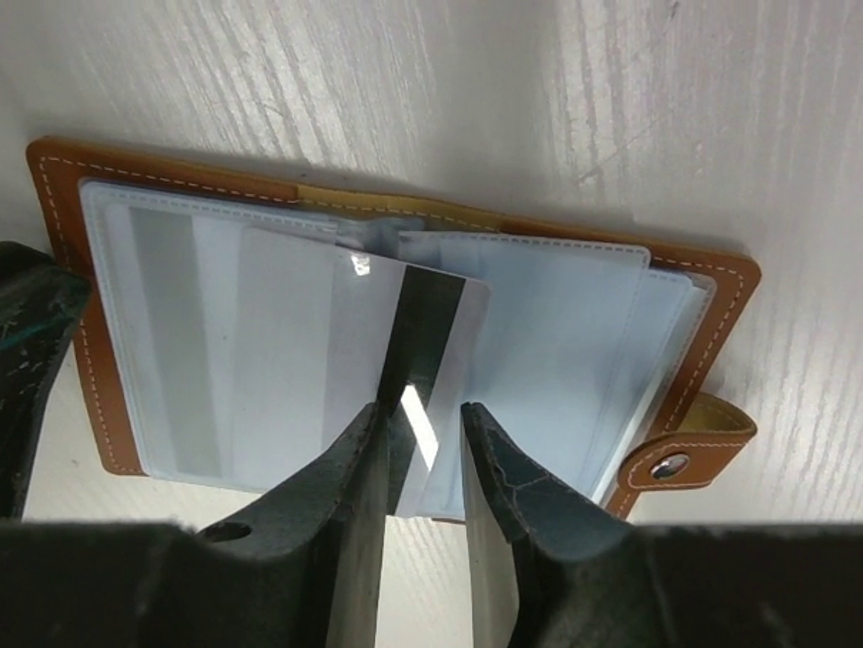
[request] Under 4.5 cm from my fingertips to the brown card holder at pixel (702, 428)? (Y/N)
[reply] N
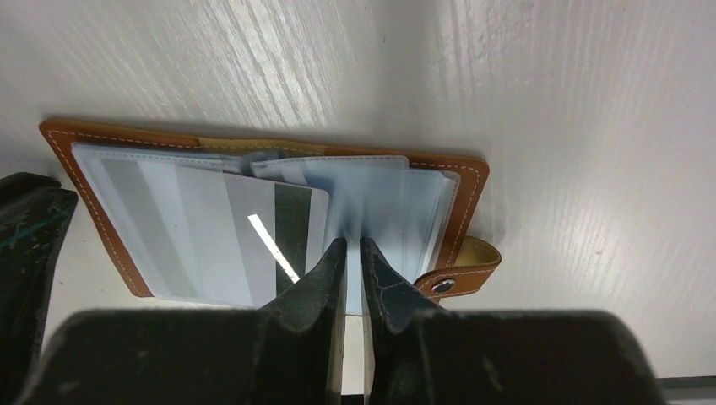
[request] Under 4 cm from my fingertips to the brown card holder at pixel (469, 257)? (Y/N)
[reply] N
